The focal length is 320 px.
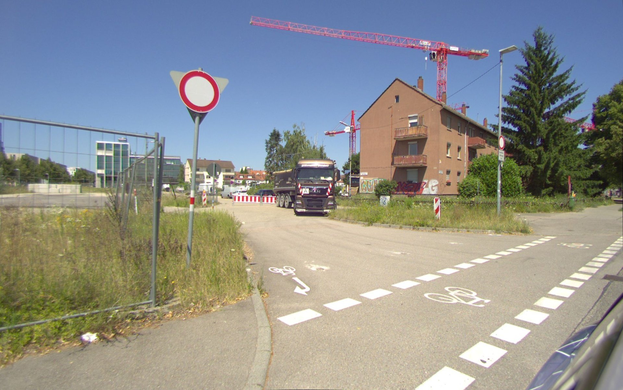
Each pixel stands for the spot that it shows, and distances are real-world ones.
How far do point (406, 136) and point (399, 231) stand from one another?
22.6 meters

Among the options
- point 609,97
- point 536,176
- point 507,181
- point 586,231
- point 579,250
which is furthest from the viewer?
point 609,97

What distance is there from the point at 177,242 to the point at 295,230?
792 cm

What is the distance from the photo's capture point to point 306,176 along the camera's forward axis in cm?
2128

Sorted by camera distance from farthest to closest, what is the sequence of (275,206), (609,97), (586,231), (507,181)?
1. (609,97)
2. (507,181)
3. (275,206)
4. (586,231)

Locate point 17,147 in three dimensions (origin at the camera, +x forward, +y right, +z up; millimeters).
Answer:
(2860, -2574, 372)

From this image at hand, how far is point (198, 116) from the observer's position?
473 centimetres

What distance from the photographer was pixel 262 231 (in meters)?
12.4

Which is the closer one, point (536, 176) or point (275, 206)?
point (275, 206)

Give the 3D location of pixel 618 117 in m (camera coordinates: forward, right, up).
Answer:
(45.94, 44.36, 10.07)

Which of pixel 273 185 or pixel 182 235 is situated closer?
pixel 182 235

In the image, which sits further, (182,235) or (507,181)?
(507,181)

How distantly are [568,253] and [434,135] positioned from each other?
84.0ft

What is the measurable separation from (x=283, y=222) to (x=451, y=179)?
24.9m

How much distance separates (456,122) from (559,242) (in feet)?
91.7

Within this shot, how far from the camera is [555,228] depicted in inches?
487

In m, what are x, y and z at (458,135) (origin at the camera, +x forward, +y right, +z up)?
(35.81, 16.86, 5.98)

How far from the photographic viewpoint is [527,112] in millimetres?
35496

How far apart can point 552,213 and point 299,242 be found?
671 inches

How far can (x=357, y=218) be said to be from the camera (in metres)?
15.2

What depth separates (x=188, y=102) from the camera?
4602mm

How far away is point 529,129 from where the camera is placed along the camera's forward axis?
110 feet

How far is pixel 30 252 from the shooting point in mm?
4832
